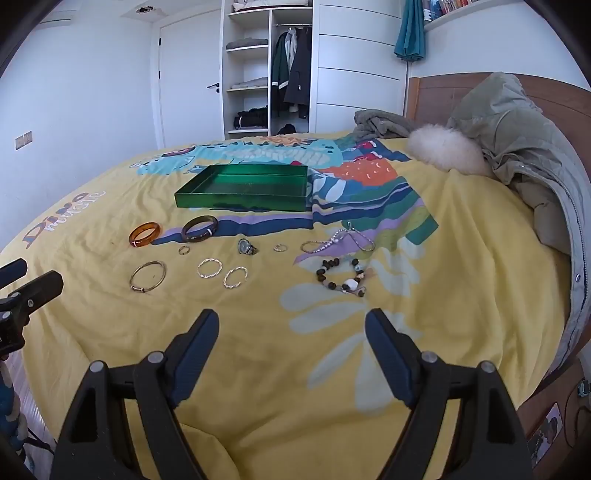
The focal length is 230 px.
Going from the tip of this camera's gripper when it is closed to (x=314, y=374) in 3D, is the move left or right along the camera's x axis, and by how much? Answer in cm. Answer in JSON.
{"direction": "right", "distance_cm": 2.1}

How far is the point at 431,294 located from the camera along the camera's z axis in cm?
23.8

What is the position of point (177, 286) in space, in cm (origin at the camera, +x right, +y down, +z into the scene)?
(-16.7, 5.5, 29.6)

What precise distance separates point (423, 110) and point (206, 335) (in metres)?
1.514

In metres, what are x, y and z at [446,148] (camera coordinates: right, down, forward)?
(0.375, -0.244, 0.418)

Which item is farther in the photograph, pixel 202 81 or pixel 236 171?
pixel 202 81

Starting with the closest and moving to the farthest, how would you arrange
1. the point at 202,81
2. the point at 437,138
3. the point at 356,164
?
the point at 437,138 < the point at 356,164 < the point at 202,81

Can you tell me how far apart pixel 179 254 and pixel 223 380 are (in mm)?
236

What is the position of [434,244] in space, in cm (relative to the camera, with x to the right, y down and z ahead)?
(20.4, -0.6, 28.0)

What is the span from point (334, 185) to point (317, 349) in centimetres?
40.9

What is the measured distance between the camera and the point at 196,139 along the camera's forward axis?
2.217 metres

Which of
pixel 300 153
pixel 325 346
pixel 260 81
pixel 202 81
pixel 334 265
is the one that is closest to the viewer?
pixel 325 346

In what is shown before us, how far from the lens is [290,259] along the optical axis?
0.340 metres

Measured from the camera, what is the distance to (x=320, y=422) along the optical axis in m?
0.160

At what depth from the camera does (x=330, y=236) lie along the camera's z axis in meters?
0.381

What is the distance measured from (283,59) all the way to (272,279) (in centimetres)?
185.7

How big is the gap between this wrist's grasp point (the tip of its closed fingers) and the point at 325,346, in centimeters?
12.0

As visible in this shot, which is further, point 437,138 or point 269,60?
point 269,60

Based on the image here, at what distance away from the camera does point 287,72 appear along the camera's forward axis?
1406mm

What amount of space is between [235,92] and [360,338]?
7.080 ft

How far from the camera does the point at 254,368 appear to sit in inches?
8.15

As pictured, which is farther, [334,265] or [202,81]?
[202,81]

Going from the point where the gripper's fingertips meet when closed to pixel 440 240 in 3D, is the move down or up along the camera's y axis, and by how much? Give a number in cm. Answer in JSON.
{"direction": "up", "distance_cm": 4.9}

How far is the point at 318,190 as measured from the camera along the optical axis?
520mm

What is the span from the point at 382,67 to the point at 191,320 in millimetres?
1901

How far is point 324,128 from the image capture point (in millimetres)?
1563

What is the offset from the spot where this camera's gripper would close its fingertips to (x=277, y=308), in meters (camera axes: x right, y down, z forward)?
(-0.019, 0.035, 0.134)
